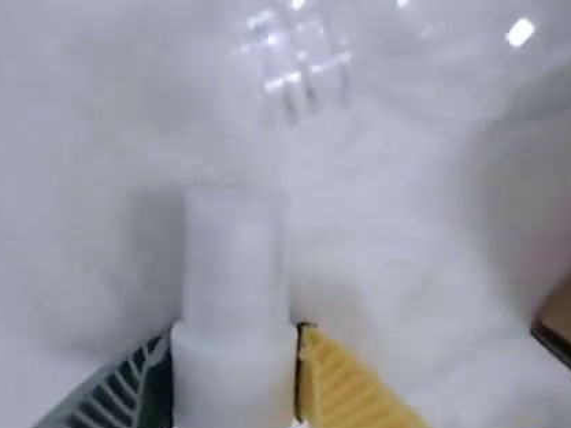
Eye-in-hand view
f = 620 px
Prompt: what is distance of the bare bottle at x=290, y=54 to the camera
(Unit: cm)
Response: 12.0 cm, roughly.

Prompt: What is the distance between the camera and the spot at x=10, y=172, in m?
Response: I'd say 0.114 m.

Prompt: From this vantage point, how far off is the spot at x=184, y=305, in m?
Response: Its depth is about 0.117 m.

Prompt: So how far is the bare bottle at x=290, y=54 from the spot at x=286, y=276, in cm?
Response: About 4.4 cm, straight-line.

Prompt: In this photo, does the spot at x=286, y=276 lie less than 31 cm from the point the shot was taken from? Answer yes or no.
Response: yes

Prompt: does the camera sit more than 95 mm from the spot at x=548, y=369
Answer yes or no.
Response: yes

